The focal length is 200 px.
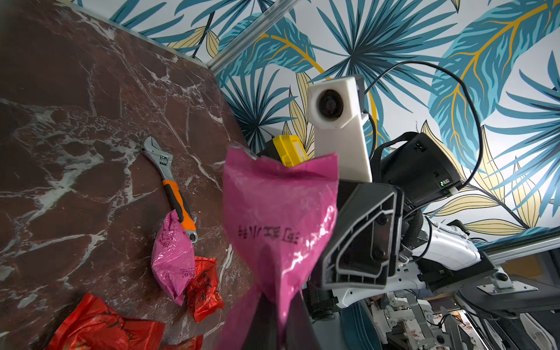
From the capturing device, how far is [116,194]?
0.950 feet

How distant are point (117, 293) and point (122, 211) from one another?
0.10 meters

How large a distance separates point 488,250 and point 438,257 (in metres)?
0.56

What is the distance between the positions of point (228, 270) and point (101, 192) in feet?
0.86

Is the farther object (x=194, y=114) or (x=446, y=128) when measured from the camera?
(x=446, y=128)

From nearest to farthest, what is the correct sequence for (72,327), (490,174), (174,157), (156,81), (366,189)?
1. (366,189)
2. (72,327)
3. (174,157)
4. (156,81)
5. (490,174)

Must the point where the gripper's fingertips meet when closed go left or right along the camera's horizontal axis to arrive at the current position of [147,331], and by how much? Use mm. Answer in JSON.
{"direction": "left", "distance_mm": 155}

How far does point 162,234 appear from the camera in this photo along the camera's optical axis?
0.29 meters

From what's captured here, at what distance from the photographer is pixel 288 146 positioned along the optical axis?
1.990 feet

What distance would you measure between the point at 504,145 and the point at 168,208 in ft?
3.03

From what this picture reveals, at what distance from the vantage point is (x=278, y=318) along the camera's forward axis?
0.07 metres

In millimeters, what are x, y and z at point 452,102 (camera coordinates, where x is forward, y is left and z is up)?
(605, -535, 209)

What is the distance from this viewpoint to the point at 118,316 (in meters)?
0.22

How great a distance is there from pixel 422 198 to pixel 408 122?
1.843 ft

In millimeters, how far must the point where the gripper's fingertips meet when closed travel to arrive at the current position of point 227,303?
360

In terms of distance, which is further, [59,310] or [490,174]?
[490,174]

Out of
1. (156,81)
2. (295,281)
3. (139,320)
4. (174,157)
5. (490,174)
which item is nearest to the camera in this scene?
(295,281)

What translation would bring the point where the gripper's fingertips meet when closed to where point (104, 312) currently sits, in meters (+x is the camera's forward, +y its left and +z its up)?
(0.122, 0.195, -0.093)

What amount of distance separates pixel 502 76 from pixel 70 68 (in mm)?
1003

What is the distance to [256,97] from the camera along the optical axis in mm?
774

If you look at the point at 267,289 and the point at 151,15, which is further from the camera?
the point at 151,15

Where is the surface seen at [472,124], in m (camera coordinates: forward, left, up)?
(0.602, -0.594, 0.145)

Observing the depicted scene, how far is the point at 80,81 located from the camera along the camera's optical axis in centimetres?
30.9

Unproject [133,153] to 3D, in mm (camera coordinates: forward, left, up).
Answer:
(338, 252, 34)

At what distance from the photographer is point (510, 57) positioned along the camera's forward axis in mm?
546

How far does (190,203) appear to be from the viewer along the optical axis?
0.40m

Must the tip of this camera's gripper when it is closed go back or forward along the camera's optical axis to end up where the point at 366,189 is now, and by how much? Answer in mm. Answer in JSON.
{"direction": "forward", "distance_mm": 40}
